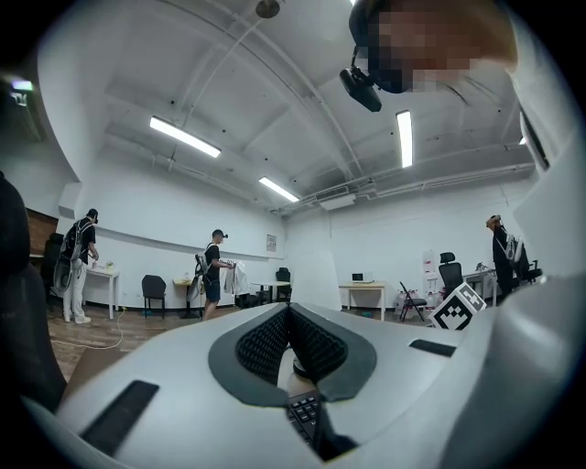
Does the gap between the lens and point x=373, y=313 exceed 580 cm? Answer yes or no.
No.
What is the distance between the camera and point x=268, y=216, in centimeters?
Roughly 488.4 cm.
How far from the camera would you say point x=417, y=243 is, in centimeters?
Roughly 269.3 cm.
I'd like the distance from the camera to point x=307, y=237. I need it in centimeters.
Roughly 481.8 cm.
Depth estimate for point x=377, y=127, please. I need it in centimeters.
Roughly 208.6 cm.
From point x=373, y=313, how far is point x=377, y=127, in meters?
Roughly 4.132 m.
